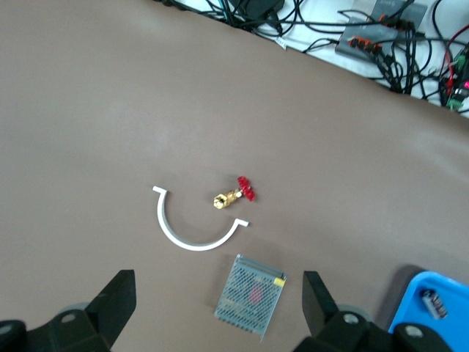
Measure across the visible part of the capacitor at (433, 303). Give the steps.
True span ~ 6.0 cm
Opposite edges: (425, 289), (442, 318)
Span in pixels = sqrt((442 - 425)**2 + (318 - 289)**2) = 34 px
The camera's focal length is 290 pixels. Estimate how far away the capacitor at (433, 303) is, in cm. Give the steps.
Depth = focal length * true span / span in pixels = 290 * 6.0 / 34 = 51.2 cm
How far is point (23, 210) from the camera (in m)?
0.586
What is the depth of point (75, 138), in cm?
58.4
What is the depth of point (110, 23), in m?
0.584
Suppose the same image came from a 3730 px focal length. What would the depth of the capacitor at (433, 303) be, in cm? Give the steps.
Depth = focal length * true span / span in pixels = 3730 * 6.0 / 34 = 658.2 cm
